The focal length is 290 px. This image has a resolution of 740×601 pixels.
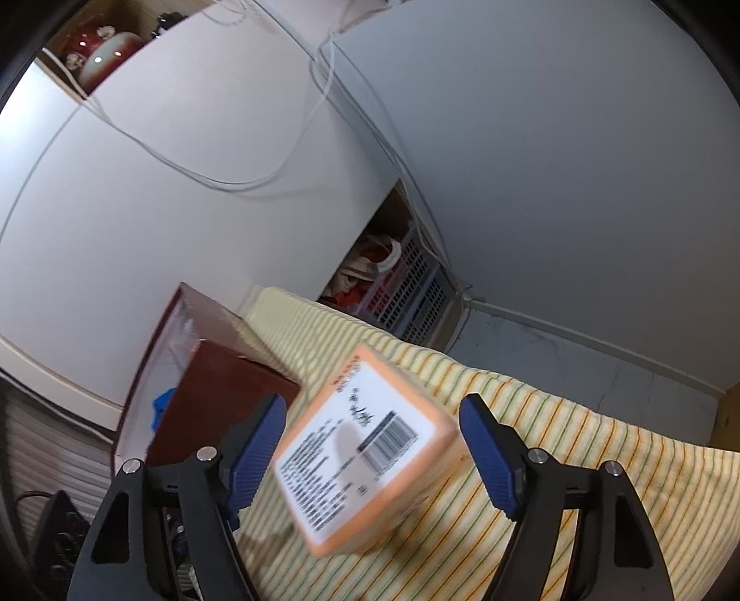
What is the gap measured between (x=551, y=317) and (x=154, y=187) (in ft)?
2.89

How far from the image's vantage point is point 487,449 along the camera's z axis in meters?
0.08

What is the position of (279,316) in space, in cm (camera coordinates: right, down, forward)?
(-10.3, -0.3, 30.7)

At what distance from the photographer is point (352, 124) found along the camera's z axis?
0.42 metres

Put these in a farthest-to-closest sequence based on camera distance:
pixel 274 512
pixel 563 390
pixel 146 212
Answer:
pixel 563 390
pixel 146 212
pixel 274 512

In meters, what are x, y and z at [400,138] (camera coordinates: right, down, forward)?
(0.052, -0.334, 0.449)

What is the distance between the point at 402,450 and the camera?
11.8cm

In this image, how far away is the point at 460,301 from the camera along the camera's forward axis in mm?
864

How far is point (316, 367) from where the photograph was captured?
0.774ft

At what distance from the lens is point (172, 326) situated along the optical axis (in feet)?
0.97

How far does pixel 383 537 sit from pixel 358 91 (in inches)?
22.75

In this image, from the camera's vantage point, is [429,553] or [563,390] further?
[563,390]

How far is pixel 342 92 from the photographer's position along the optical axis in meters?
0.38

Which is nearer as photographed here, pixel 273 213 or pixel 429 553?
pixel 429 553

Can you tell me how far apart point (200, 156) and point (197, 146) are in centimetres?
1.6

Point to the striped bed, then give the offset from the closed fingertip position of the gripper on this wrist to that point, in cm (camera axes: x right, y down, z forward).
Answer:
[578, 435], offset (10.5, 2.3, -2.0)

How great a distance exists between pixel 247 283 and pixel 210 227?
10.2 centimetres

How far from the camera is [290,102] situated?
33.2cm

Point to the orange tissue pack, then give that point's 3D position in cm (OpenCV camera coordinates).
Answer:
[366, 456], at (-0.3, 6.5, 12.6)
